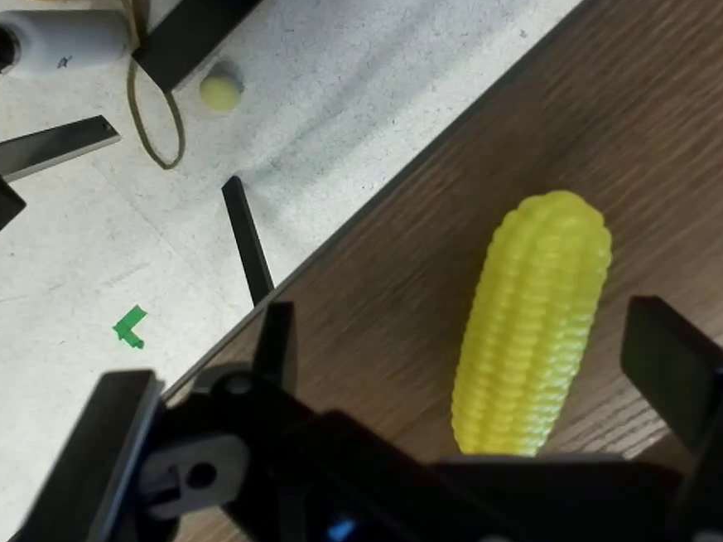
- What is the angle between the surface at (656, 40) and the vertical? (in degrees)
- Around 90°
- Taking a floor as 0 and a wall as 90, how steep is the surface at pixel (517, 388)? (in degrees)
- Around 12°
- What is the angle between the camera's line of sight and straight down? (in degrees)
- Around 22°
